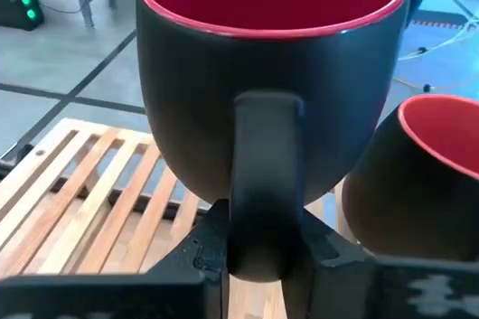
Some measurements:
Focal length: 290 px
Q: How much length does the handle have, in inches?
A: 2.1 inches
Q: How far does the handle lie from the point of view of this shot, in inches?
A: 2.8 inches
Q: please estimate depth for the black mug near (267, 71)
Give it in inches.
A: 3.0 inches
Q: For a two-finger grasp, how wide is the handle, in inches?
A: 0.7 inches
